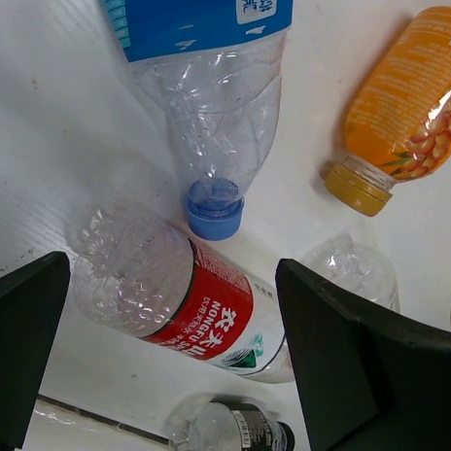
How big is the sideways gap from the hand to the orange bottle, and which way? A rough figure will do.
0.13 m to the right
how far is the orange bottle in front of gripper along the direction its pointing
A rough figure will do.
0.10 m
